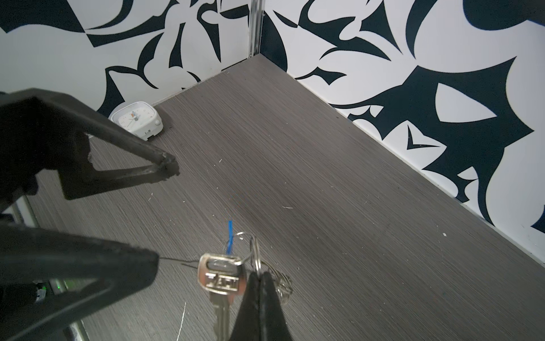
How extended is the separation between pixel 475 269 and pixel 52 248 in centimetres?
64.1

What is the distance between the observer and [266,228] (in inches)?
15.41

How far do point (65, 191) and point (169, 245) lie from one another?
0.817 ft

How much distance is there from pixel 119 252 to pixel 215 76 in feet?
2.02

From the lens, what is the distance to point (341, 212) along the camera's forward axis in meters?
0.43

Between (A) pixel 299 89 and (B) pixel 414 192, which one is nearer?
(B) pixel 414 192

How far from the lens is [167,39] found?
0.51m

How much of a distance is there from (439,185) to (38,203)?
924mm

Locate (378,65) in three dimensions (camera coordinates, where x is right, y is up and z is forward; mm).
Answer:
(296, 251, 476)

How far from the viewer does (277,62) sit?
27.18 inches

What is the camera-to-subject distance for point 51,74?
392mm

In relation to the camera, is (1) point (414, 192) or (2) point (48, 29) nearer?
(2) point (48, 29)

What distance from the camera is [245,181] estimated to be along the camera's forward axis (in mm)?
437

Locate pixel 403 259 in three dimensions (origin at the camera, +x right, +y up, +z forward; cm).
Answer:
(29.4, -16.7, 39.0)

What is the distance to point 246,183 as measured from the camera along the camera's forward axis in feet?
1.42

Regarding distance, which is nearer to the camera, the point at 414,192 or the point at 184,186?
the point at 184,186

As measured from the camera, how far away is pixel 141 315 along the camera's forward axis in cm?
30.4
